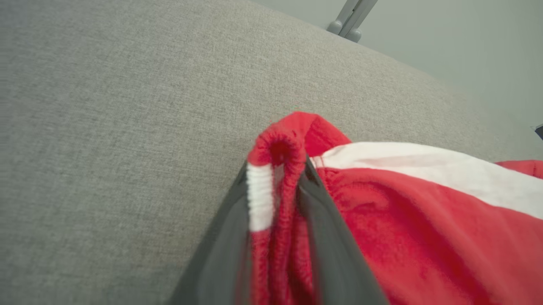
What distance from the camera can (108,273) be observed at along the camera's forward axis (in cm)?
8.8

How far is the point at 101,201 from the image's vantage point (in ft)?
0.324

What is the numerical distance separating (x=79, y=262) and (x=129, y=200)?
0.032 m

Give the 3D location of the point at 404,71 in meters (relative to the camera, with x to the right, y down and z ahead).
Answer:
(0.193, -0.107, 0.294)

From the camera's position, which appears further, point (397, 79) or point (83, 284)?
point (397, 79)

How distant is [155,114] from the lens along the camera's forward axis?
0.421ft

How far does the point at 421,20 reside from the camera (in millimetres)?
576

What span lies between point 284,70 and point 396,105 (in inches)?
5.22

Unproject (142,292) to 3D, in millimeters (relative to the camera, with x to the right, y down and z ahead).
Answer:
(-58, 66, 89)

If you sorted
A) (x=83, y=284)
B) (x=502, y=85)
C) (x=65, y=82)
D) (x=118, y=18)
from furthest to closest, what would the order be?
(x=502, y=85) > (x=118, y=18) > (x=65, y=82) > (x=83, y=284)

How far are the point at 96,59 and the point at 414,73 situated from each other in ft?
1.248

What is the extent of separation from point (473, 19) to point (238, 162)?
812 millimetres

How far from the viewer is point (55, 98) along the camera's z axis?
11.4 cm

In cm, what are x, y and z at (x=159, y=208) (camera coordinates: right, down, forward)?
(-5.8, 3.2, 10.6)

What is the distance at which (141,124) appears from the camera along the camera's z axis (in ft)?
0.402

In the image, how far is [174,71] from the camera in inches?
5.85

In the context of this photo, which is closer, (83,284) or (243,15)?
(83,284)

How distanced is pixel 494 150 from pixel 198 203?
1.217 feet

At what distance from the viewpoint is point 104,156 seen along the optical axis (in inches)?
4.26

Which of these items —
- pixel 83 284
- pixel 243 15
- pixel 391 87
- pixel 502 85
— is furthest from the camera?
pixel 502 85

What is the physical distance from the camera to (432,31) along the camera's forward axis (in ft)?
1.950

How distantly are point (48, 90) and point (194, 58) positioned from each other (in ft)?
0.300

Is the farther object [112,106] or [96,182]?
[112,106]
